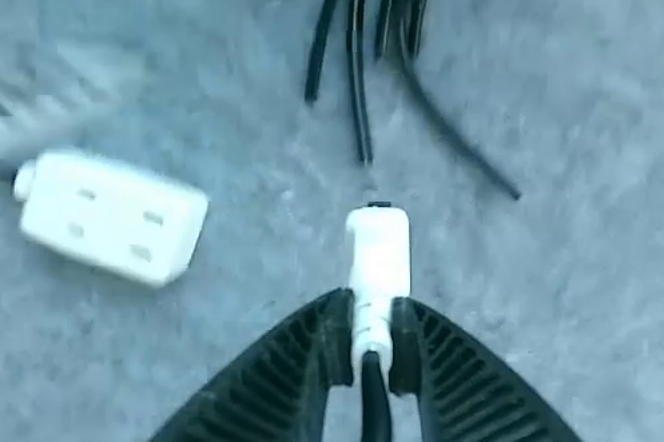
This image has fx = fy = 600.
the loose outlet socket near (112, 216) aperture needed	0.03 m
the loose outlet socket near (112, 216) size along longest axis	0.06 m
